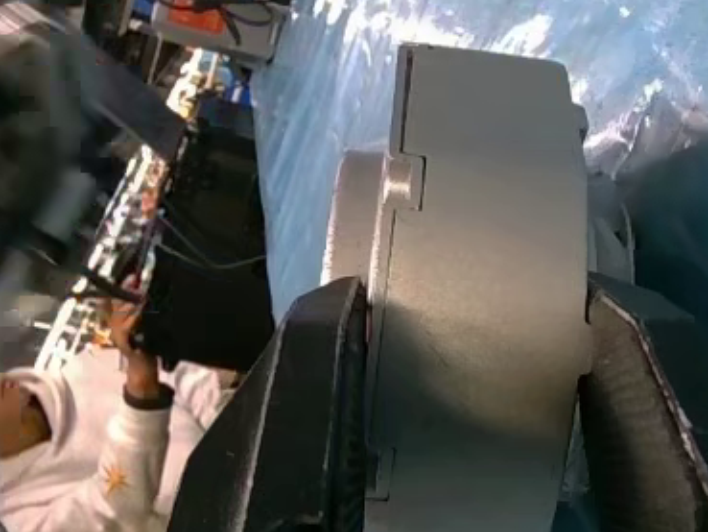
The spot at pixel x=277, y=456 is at a depth of 6.6 centimeters.
The image puts the spot at pixel x=369, y=429 at a depth of 8.7 centimeters.
From the spot at pixel x=277, y=456 to the spot at pixel x=369, y=429 it is 2.3 centimeters.
The depth at the spot at pixel x=10, y=16 is 20.1 centimeters.
Seen from the camera, the spot at pixel x=304, y=338 lies at a depth of 7.6 centimeters.
Measured in 3D, the distance from the spot at pixel x=563, y=362 to the spot at pixel x=428, y=177 is 2.7 centimeters.
Of the two, the spot at pixel x=428, y=177 and the spot at pixel x=102, y=183, the farther is the spot at pixel x=102, y=183.
